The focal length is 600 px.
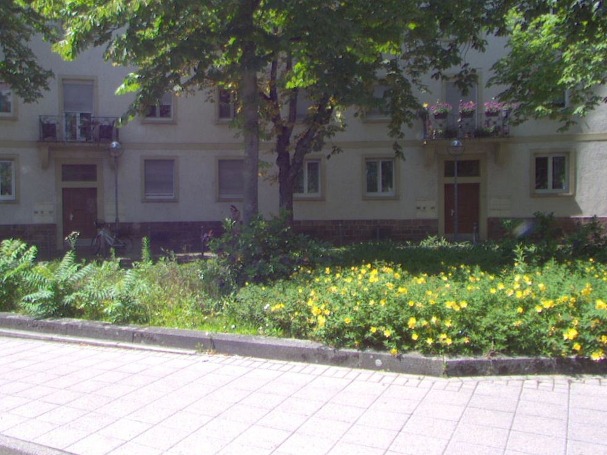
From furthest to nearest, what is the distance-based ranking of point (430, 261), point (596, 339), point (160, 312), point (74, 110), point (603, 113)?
point (603, 113), point (74, 110), point (430, 261), point (160, 312), point (596, 339)

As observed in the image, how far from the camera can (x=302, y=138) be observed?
67.8 feet

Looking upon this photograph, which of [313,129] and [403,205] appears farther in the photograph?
[403,205]

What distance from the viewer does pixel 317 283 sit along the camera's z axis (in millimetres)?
6380

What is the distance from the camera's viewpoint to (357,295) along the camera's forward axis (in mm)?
5656

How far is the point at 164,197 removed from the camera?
2358cm

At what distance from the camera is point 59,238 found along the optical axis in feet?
71.7

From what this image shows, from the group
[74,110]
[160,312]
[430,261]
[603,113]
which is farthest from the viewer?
[603,113]

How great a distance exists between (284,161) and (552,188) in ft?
35.9

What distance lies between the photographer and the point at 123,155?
22794 mm

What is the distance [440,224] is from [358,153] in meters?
4.25

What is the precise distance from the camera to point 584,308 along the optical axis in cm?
567

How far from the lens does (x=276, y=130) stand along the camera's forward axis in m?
20.6

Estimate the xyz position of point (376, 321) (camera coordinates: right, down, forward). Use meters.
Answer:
(0.63, 0.81, 5.54)

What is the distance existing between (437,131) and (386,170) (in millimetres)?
2407

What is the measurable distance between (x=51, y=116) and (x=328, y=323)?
1936 cm

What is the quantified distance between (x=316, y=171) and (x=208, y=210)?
4.84m

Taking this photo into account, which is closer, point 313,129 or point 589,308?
point 589,308

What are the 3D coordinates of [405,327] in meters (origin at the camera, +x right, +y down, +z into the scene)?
(0.86, 0.83, 5.42)

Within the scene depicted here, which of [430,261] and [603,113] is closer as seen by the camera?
[430,261]

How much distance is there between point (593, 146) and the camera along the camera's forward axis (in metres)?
24.7

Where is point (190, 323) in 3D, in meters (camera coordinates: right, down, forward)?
(-1.33, 1.08, 6.87)

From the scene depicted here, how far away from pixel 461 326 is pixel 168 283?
501 cm
